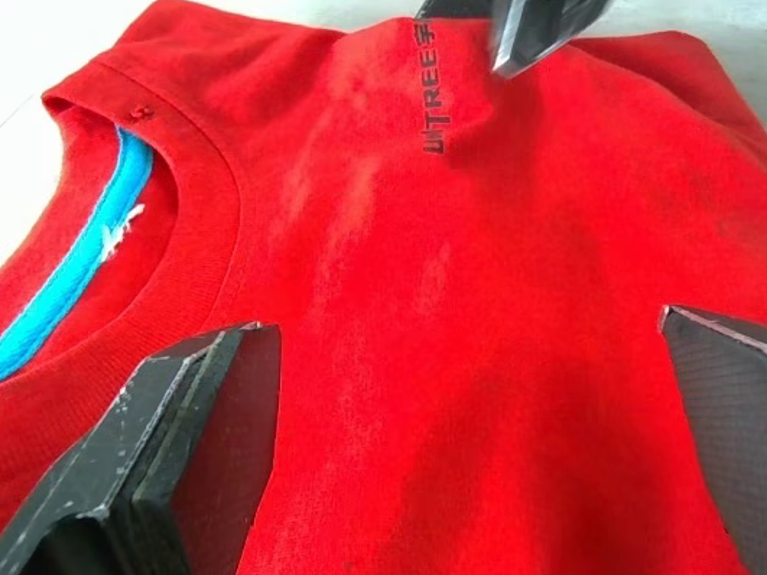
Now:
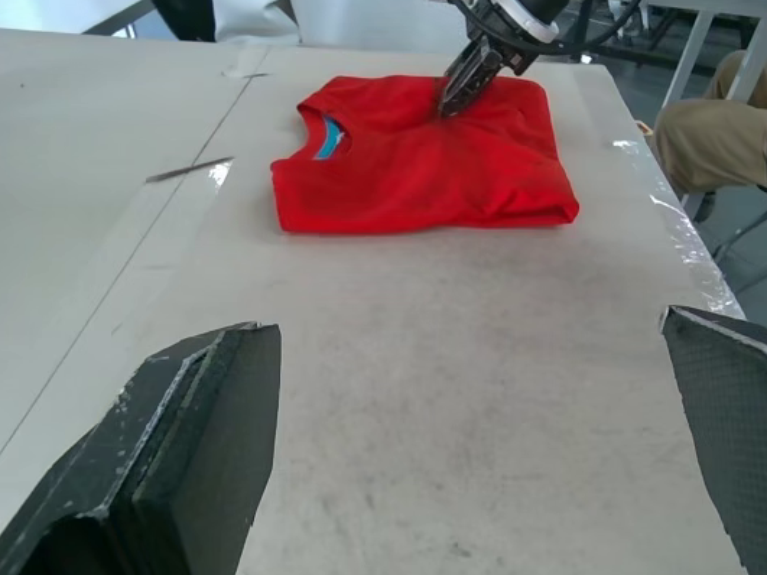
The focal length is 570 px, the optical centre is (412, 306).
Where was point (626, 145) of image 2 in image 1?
out of view
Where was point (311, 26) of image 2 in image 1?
out of view
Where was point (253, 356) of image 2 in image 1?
on the gripper
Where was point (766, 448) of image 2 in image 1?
on the gripper
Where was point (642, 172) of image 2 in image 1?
out of view
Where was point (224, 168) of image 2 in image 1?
out of view
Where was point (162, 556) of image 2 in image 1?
on the gripper
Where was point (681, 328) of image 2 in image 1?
on the gripper
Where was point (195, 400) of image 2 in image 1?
on the gripper
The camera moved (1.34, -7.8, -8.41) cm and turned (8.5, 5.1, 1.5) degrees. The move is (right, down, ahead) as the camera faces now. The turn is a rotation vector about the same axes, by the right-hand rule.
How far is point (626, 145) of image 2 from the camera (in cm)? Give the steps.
In image 1: out of view, so can't triangulate
Estimated depth: about 46.3 cm
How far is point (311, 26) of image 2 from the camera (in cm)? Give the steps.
In image 1: out of view, so can't triangulate
Estimated depth: about 69.1 cm
